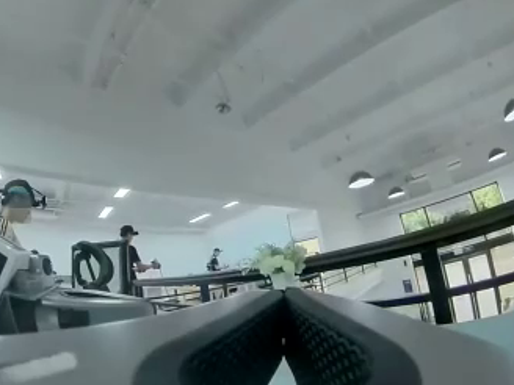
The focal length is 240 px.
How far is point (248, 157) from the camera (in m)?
4.46
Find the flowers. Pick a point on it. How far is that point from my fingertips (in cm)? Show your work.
Where the fingertips would meet: pixel (272, 286), depth ≈ 10.7 cm
Flowers: pixel (284, 259), depth ≈ 66.2 cm
Ahead = object depth - fingertip depth = 66.2 - 10.7 = 55.5 cm
Right of the fingertips ≈ 0.0 cm
Down from the fingertips ≈ 18.9 cm
Total distance = sqrt(ahead^2 + right^2 + down^2) = sqrt(55.5^2 + 0.0^2 + 18.9^2) = 58.6 cm
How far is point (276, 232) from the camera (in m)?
5.68
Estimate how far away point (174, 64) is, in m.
2.70
